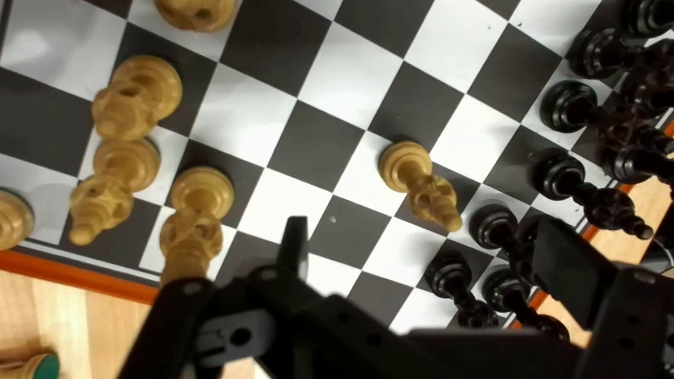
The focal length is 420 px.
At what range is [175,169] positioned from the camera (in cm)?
20.9

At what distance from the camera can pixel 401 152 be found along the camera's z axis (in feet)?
0.705

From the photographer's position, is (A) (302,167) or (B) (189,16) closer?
(B) (189,16)

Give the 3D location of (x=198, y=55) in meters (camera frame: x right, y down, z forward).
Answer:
(-0.062, -0.060, 0.189)

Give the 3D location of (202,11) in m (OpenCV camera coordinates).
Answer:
(-0.045, -0.060, 0.140)

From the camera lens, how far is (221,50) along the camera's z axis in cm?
18.9

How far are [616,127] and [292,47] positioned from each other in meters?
0.154

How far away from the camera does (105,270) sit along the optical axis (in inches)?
8.87

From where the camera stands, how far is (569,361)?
8.4cm

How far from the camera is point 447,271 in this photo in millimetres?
254

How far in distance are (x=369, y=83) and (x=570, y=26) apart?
10.9 centimetres

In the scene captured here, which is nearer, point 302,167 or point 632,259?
point 302,167

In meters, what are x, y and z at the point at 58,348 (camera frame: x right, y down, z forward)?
(-0.173, 0.099, 0.264)

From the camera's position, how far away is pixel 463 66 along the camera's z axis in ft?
0.693

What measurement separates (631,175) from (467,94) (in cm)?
11.6

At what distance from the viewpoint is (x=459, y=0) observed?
0.648 ft

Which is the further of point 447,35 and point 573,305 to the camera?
point 447,35

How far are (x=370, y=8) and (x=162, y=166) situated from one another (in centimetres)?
12.6

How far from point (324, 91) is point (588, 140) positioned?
16.1 cm

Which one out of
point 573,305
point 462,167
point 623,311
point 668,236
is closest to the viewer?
point 623,311

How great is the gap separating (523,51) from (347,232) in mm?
136

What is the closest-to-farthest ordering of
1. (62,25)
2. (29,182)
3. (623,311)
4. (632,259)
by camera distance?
(623,311) < (62,25) < (29,182) < (632,259)

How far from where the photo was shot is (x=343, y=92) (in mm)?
206
